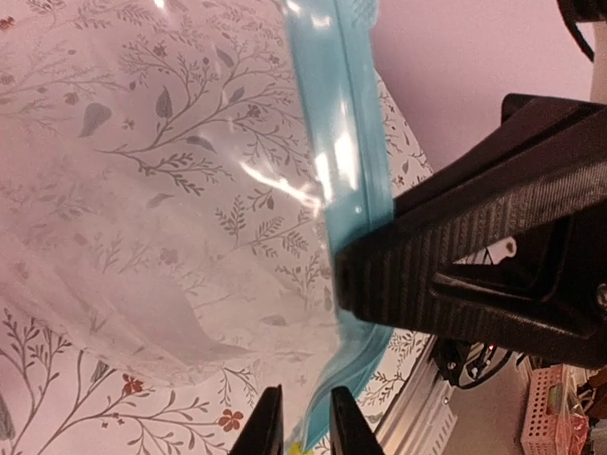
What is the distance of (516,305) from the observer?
0.065 metres

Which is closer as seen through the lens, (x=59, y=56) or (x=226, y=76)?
(x=59, y=56)

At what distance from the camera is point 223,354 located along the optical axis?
22.2cm

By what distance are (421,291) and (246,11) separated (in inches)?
16.01

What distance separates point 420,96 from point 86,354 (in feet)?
1.933

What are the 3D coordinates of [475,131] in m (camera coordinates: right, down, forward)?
(0.294, -0.164, 0.517)

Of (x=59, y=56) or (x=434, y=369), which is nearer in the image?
(x=59, y=56)

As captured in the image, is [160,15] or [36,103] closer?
[36,103]

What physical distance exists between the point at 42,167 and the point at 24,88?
6.7cm

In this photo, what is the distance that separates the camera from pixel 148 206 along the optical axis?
219 mm

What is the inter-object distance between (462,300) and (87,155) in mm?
233

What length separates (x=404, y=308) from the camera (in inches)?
2.39

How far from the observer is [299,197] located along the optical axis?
12.37 inches

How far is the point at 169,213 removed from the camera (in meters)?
0.227

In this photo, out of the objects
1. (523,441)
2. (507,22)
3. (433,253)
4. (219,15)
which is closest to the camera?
(433,253)

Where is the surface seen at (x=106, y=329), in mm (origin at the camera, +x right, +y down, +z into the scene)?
(-119, 62, 177)

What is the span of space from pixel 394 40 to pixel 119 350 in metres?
0.595

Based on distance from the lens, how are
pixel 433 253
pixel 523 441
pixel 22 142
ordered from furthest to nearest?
pixel 523 441, pixel 22 142, pixel 433 253

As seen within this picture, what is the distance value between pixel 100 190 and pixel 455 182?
0.215m

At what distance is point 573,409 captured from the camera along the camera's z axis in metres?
0.530

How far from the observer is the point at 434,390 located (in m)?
0.366

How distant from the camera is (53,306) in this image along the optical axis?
160 mm

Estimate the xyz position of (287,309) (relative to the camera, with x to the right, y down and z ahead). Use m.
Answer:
(-0.013, 0.066, 0.269)
